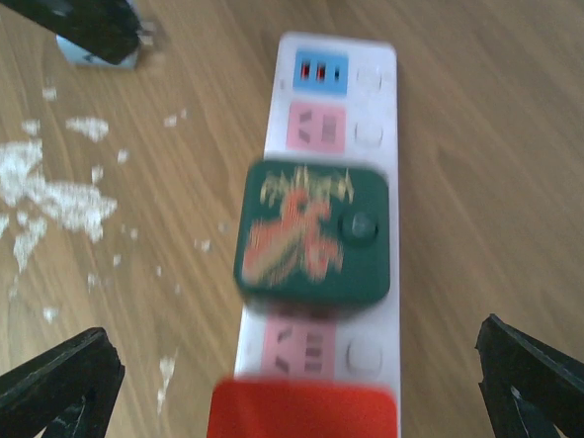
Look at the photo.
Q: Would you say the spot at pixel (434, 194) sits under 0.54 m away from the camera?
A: yes
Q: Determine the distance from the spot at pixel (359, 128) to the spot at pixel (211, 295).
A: They're about 0.129 m apart.
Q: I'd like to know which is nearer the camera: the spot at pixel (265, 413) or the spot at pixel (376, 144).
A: The spot at pixel (265, 413) sits closer.
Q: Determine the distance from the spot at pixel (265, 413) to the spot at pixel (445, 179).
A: It's about 0.197 m.
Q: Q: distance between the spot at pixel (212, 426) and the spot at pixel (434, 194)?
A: It comes to 0.195 m.
